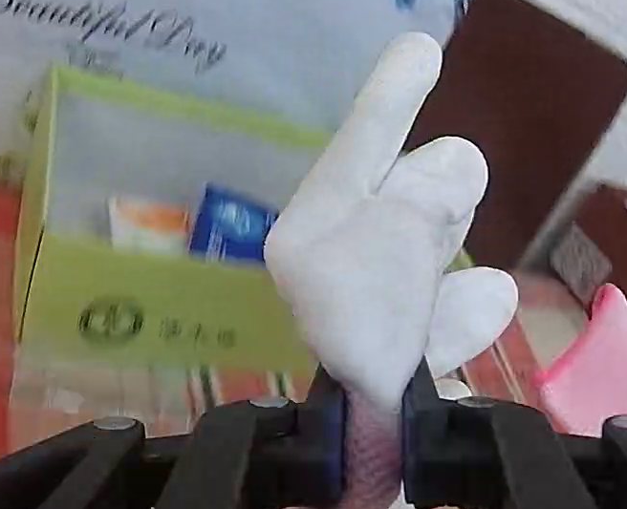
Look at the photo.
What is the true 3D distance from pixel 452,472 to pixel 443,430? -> Roughly 0.8 cm.
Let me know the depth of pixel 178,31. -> Roughly 43.3 cm.
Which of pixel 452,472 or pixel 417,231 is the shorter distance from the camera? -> Pixel 452,472.
